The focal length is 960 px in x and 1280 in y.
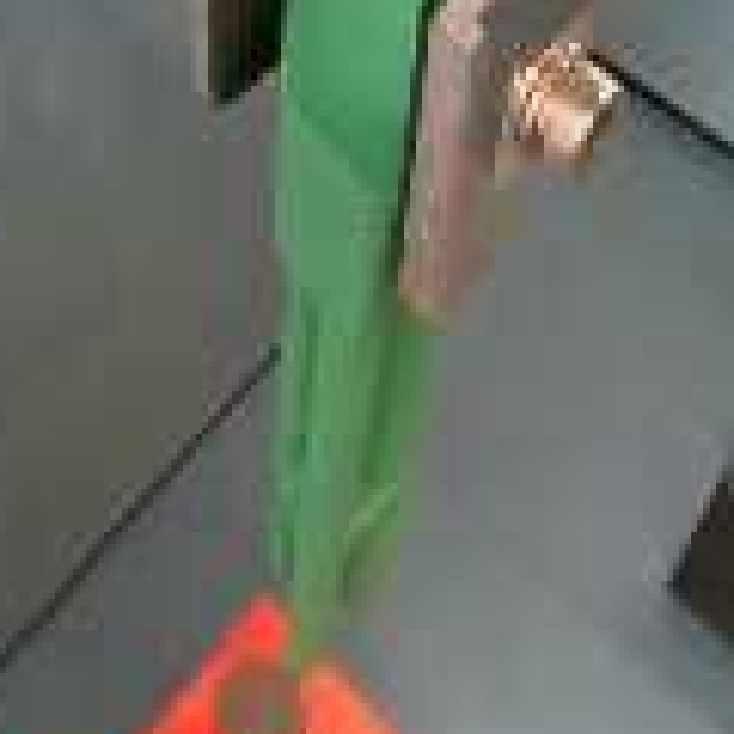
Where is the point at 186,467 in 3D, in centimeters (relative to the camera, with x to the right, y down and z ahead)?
(-9.2, 3.8, 48.4)

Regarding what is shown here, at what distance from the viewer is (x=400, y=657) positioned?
44.7cm

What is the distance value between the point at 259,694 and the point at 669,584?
22.9 cm

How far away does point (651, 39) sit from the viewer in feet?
2.045

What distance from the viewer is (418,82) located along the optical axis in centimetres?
12.6

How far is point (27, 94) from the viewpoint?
0.426 m

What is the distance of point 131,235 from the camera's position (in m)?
0.460

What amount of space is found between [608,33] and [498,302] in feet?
0.596

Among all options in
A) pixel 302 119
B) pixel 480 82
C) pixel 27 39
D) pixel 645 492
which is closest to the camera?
pixel 480 82

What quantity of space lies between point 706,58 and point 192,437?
36.6 centimetres

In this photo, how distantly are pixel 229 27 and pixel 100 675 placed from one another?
33.2 cm

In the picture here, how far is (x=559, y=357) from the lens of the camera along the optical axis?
1.748 feet

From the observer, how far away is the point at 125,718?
16.67 inches

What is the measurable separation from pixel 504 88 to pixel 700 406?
0.439m

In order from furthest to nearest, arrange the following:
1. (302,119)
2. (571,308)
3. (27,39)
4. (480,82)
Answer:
(571,308), (27,39), (302,119), (480,82)

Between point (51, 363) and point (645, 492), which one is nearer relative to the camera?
point (51, 363)

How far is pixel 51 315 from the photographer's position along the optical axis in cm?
43.6

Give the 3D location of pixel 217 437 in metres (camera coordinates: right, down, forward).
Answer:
(-0.078, 0.027, 0.494)

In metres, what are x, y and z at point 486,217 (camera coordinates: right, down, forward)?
(0.017, -0.016, 0.137)

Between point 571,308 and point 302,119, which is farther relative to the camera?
point 571,308

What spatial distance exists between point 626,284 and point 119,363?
0.288 m

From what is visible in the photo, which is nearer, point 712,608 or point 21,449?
point 21,449

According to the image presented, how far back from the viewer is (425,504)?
48.5 centimetres
